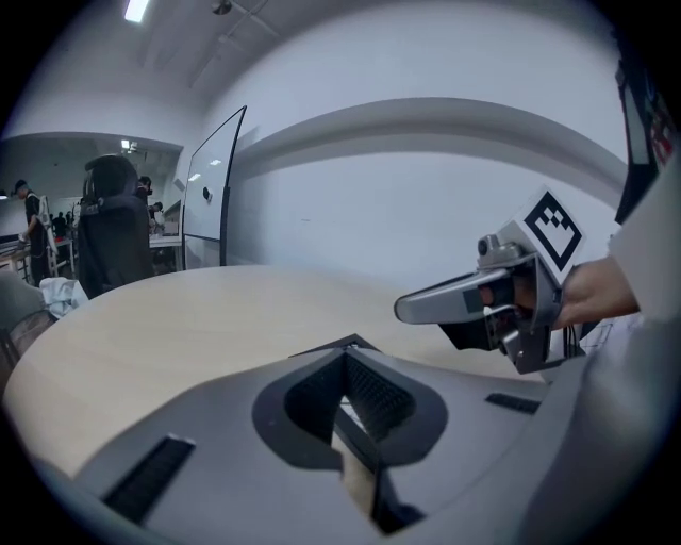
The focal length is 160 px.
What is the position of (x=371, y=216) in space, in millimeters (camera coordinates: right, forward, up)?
(142, 700, 248)

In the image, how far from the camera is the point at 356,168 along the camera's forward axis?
70.1 centimetres

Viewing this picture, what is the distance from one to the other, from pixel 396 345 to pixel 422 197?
58.5 centimetres

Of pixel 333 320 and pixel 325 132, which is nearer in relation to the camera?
pixel 333 320

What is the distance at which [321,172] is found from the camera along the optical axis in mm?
801

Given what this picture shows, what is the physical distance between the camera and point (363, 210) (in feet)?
2.35

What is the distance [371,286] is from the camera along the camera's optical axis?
60.2cm

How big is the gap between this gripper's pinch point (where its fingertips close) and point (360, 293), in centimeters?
41.1

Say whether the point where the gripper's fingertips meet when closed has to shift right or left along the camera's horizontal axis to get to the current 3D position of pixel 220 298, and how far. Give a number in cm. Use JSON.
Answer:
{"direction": "left", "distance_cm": 31.3}

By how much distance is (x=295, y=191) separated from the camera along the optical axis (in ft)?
2.98

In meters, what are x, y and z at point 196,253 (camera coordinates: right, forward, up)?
(-2.339, 2.075, 0.278)

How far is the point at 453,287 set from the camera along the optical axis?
110 millimetres

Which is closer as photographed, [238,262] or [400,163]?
[400,163]

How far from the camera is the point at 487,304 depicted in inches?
3.80

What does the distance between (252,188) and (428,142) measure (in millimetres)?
1262

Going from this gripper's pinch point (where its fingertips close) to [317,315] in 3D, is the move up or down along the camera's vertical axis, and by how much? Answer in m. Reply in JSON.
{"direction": "down", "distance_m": 0.047}

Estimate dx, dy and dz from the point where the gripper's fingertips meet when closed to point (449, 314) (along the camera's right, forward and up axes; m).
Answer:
(0.080, 0.003, 0.018)

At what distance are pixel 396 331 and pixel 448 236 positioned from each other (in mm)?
467

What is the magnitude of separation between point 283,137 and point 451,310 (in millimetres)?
1177

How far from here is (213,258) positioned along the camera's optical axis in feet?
5.50

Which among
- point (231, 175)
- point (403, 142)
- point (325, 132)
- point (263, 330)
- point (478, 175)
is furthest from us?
point (231, 175)

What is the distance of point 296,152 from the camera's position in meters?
0.87

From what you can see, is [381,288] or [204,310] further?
[381,288]

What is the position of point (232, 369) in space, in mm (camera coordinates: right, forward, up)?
(-142, 167, -130)

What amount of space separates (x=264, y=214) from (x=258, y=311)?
0.99 meters

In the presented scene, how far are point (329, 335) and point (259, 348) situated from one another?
0.12 metres

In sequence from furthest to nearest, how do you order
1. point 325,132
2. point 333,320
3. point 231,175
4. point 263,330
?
point 231,175 → point 325,132 → point 333,320 → point 263,330
